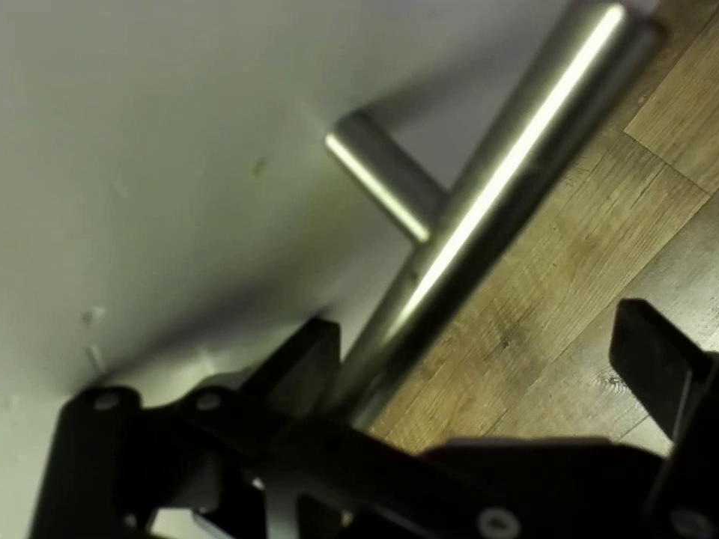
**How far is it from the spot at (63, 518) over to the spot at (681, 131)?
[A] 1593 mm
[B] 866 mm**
B

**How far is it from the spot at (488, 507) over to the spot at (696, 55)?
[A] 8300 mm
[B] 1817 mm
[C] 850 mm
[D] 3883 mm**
C

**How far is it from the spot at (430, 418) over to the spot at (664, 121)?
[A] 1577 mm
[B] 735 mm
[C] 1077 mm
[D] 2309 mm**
B

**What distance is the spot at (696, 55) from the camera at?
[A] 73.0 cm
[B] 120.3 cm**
A

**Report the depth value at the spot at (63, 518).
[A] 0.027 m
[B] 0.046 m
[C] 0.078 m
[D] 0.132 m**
C

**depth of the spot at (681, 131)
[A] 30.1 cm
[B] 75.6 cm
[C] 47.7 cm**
B

